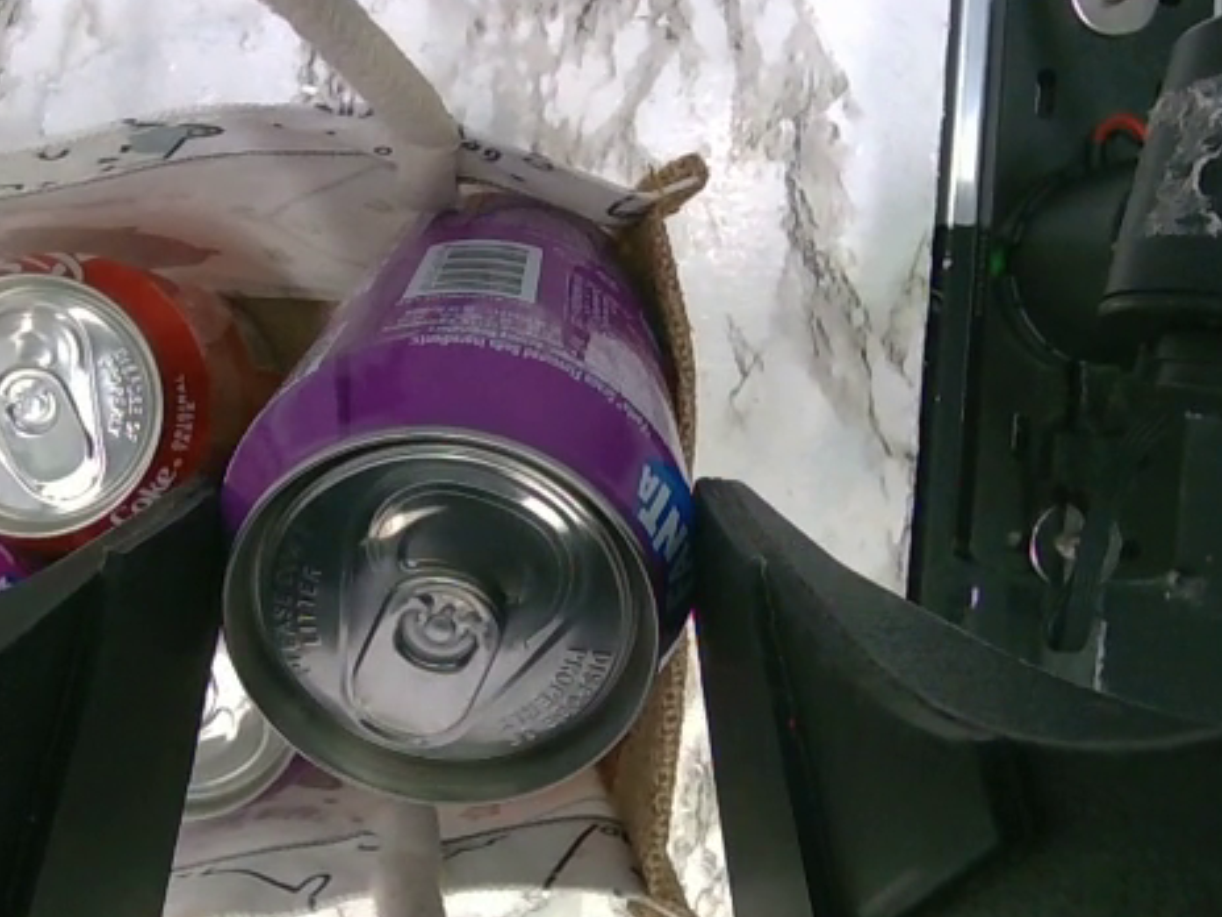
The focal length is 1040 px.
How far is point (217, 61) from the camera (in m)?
0.325
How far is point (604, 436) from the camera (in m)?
0.126
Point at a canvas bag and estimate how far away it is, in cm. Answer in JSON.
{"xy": [164, 188], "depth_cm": 20.2}
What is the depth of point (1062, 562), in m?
0.334
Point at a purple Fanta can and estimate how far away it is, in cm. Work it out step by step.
Position in the image: (456, 494)
Edge pixels: (225, 505), (688, 496)
Size in pixels = √((688 - 225)² + (505 - 496)²) = 463 px
Physical size ≈ 6.0 cm
Distance from the camera = focal length × physical size / size in pixels = 1040 × 6.0 / 463 = 13.5 cm
